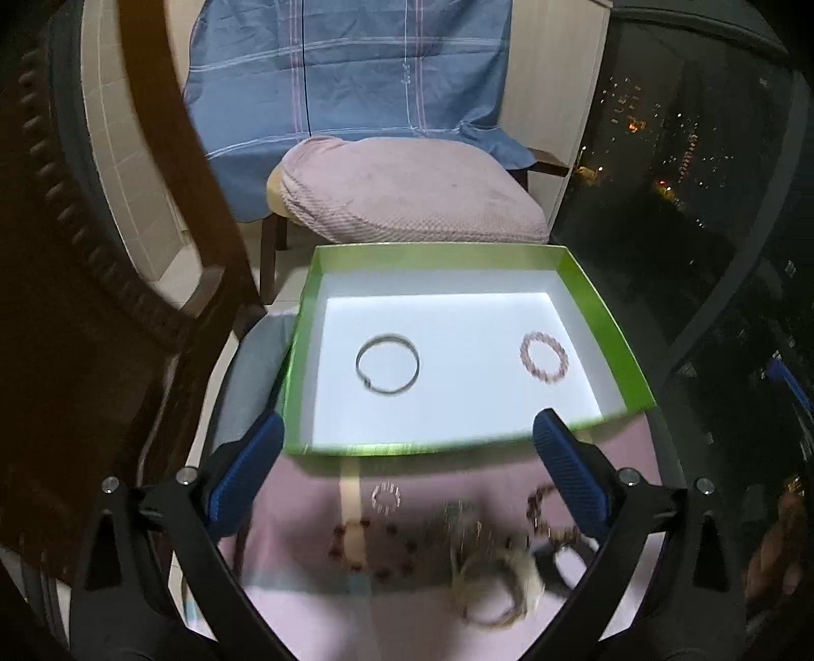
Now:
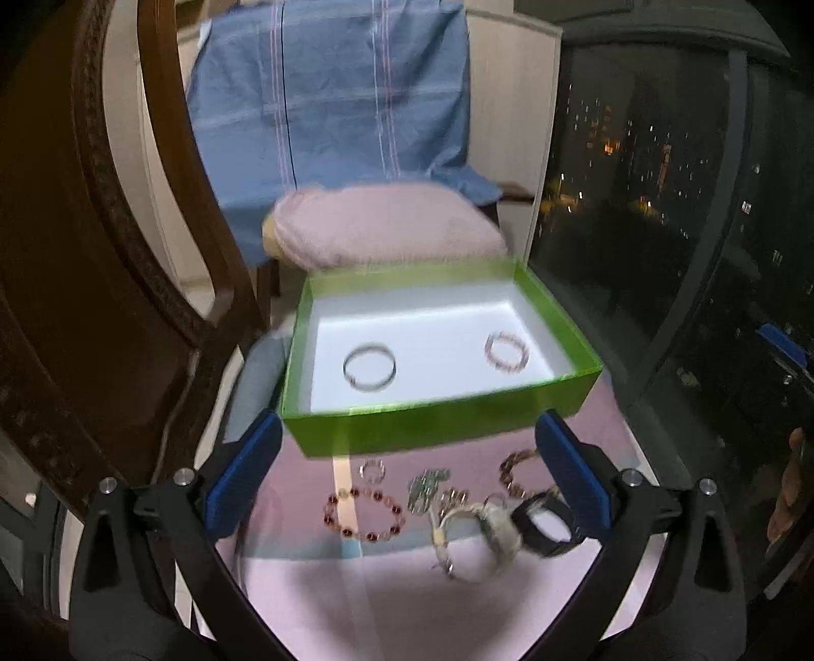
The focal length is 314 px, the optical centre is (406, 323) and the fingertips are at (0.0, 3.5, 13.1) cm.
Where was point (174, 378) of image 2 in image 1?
[146, 395]
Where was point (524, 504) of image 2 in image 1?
[552, 550]
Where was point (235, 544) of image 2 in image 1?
[234, 561]
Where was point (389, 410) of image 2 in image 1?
[407, 440]
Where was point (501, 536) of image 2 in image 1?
[524, 583]
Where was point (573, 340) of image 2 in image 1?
[620, 354]
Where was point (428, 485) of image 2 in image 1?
[448, 519]
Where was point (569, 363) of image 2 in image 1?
[614, 380]
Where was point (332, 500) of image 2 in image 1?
[338, 531]
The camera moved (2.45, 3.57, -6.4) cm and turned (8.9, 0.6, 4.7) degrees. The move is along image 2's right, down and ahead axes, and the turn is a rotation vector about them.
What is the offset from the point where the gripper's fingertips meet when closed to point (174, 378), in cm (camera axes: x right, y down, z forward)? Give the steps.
Same point in image 1: (146, 395)
Lens distortion: too large to triangulate
Estimated depth ≈ 18.7 cm
Right of the camera ≈ -17.7 cm
Down from the camera ≈ 4.1 cm
Offset = (right, down, depth) - fingertips = (-17.7, 4.1, 18.7) - (0.0, 3.5, 13.1) = (-17.7, 0.6, 5.6) cm
Is that point where the fingertips would close? no
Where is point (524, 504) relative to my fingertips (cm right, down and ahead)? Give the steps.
Same point in image 1: (552, 550)
Lens distortion: too large to triangulate
Estimated depth ≈ 20.1 cm
Right of the camera ≈ 9.1 cm
Down from the camera ≈ 14.1 cm
Offset = (right, down, depth) - fingertips = (9.1, 14.1, 20.1) - (0.0, 3.5, 13.1) = (9.1, 10.6, 7.0) cm
Is that point where the fingertips would close? no
